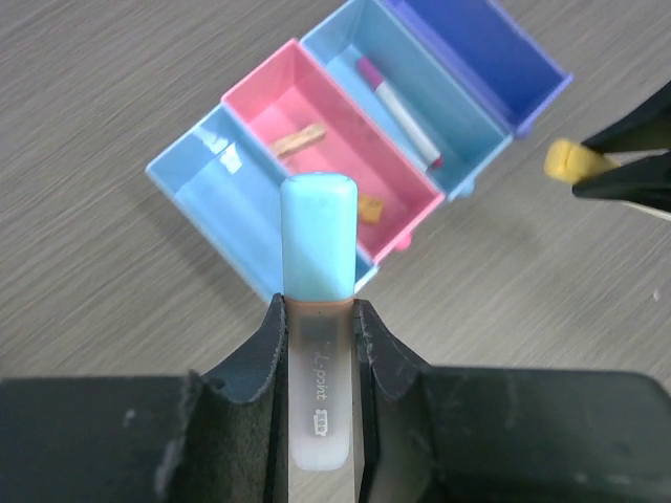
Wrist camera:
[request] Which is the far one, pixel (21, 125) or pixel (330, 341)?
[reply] Pixel (21, 125) is deeper.
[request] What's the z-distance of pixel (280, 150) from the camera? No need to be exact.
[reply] The camera is 14 inches from pixel (280, 150).
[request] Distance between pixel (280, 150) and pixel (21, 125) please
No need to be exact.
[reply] Around 9 inches.
